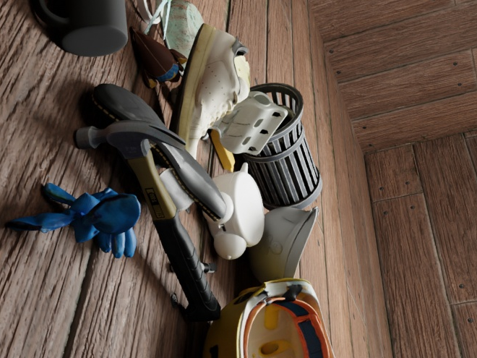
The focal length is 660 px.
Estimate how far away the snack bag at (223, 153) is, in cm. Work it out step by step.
Edge pixels: (214, 129), (231, 172)
True size across the line of sight ≈ 8.6 cm
Size in pixels = √((231 - 214)² + (172 - 129)²) = 46 px
Depth = focal length · true size / size in pixels = 660 · 8.6 / 46 = 123.4 cm
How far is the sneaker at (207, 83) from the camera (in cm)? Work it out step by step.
Edge pixels: (235, 36), (194, 158)
True size across the line of sight ≈ 19.3 cm
Size in pixels = √((235 - 194)² + (158 - 36)²) = 129 px
Depth = focal length · true size / size in pixels = 660 · 19.3 / 129 = 98.7 cm
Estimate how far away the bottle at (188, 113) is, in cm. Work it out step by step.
Edge pixels: (186, 77), (186, 140)
True size across the line of sight ≈ 10.3 cm
Size in pixels = 140 - 77 = 63 px
Depth = focal length · true size / size in pixels = 660 · 10.3 / 63 = 107.9 cm
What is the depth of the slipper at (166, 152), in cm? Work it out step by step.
Edge pixels: (97, 85), (228, 213)
True size across the line of sight ≈ 23.4 cm
Size in pixels = √((228 - 97)² + (213 - 85)²) = 183 px
Depth = focal length · true size / size in pixels = 660 · 23.4 / 183 = 84.4 cm
